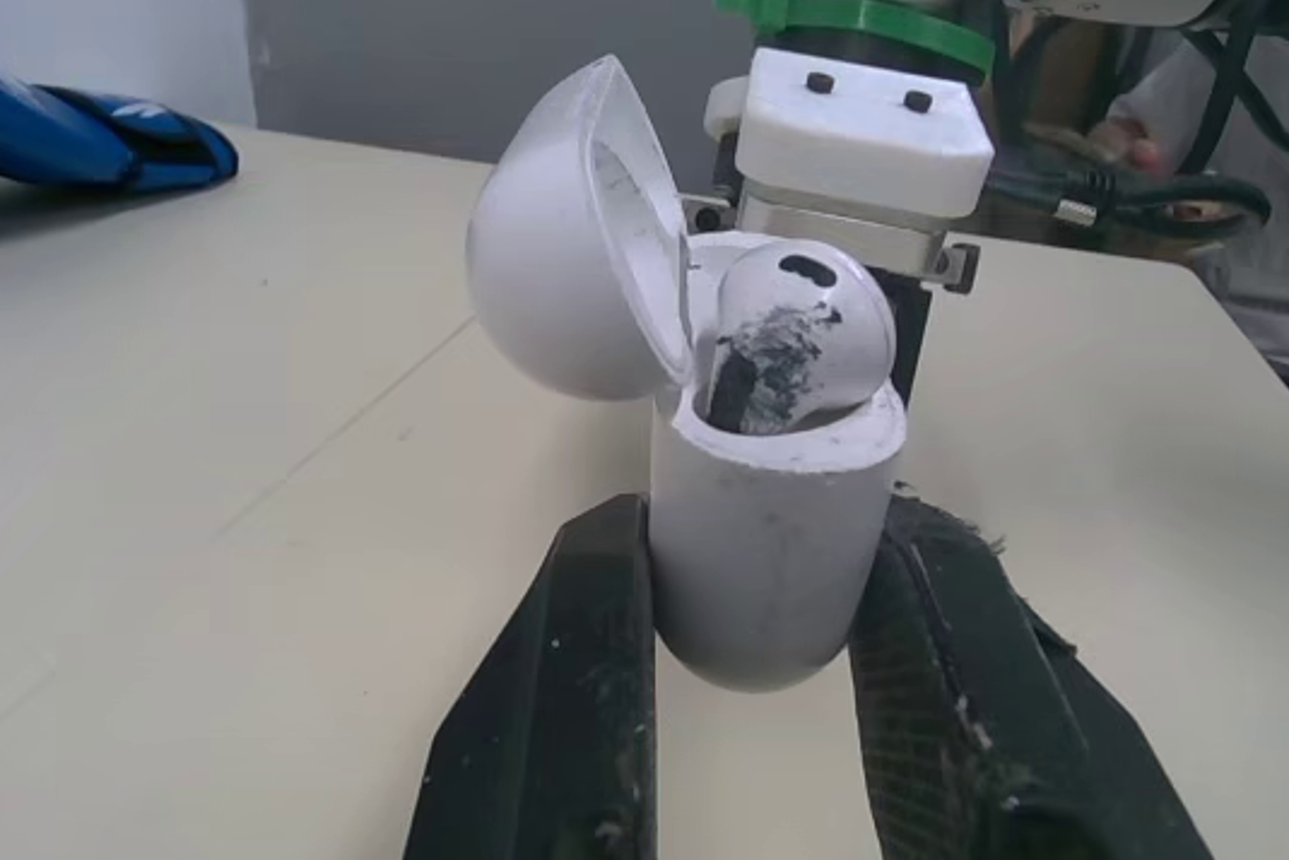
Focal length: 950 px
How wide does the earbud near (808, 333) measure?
0.5 inches

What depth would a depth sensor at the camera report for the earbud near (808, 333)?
2.8 inches

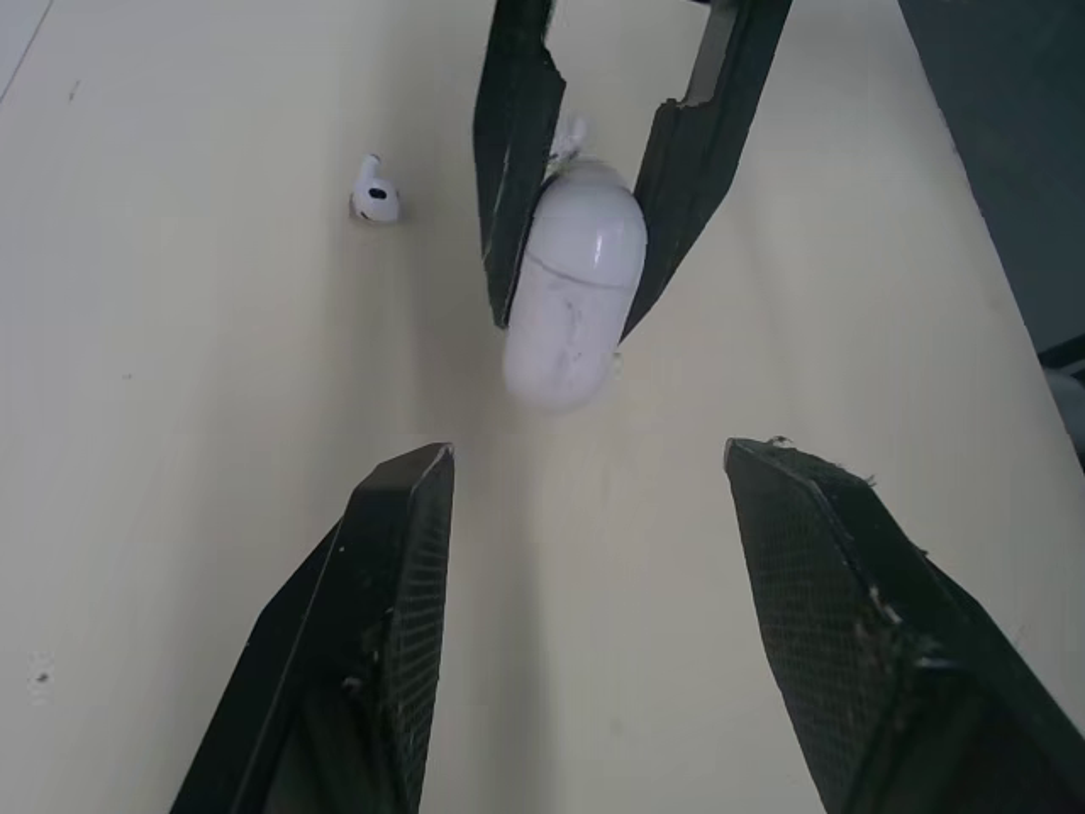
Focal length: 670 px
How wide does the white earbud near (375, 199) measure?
0.6 inches

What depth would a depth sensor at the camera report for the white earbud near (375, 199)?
9.0 inches

